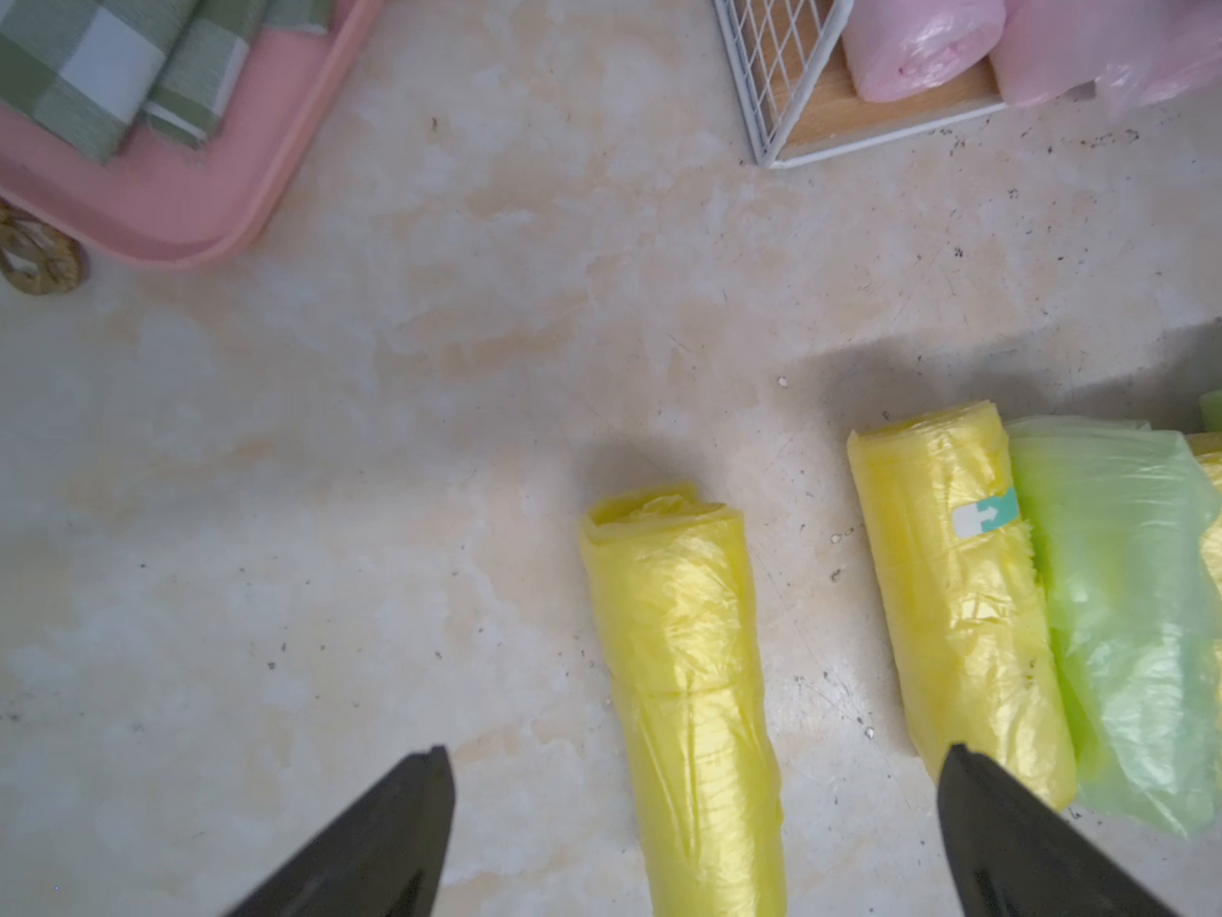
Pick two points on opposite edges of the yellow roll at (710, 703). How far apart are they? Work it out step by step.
True size ≈ 4.8 cm
Edges: (620, 719), (763, 695)
Size in pixels = √((763 − 620)² + (719 − 695)²) = 145 px
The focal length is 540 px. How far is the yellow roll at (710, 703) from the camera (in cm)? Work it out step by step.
Depth = focal length × true size ÷ size in pixels = 540 × 4.8 ÷ 145 = 17.9 cm
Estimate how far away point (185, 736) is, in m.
0.20
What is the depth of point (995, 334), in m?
0.23
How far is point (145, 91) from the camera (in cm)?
17.4
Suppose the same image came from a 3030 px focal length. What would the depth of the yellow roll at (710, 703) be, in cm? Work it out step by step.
Depth = focal length × true size ÷ size in pixels = 3030 × 4.8 ÷ 145 = 100.3 cm
